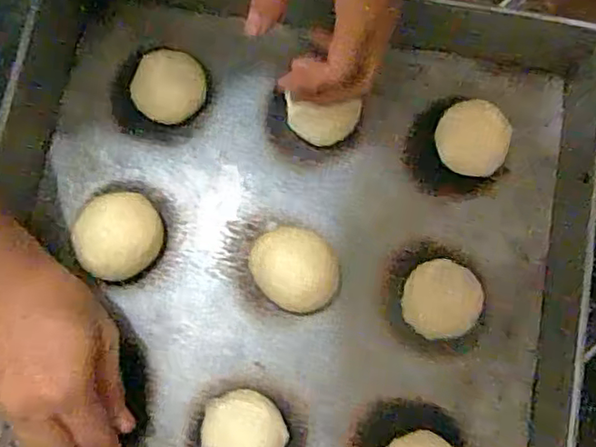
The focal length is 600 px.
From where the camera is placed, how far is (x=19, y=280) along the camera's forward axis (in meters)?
0.352

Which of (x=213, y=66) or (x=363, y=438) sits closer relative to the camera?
(x=363, y=438)

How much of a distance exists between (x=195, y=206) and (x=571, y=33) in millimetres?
320

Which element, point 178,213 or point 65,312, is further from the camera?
point 178,213

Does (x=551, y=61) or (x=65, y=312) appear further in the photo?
(x=551, y=61)

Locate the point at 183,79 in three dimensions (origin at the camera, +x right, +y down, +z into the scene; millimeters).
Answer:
(-90, -112, 465)

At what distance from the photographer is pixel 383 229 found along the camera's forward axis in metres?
0.461

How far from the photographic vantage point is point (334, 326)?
0.449 meters

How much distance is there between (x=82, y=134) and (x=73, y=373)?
20.0 cm

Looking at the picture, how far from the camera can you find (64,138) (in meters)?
0.464

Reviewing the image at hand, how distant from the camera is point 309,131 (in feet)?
1.535

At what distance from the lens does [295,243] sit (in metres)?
0.431

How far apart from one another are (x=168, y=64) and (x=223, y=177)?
0.320ft

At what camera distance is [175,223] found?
457 mm

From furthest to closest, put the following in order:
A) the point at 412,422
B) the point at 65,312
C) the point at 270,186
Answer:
the point at 270,186
the point at 412,422
the point at 65,312

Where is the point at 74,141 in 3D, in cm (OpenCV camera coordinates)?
(-17.4, -6.4, 46.4)

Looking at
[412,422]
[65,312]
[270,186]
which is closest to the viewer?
[65,312]

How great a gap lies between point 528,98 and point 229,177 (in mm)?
246

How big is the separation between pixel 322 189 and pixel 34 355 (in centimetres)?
23.4

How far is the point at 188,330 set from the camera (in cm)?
44.6

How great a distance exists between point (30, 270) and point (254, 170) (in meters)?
0.182

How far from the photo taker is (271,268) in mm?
431

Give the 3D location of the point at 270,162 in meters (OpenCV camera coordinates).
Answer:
(-0.022, -0.048, 0.470)
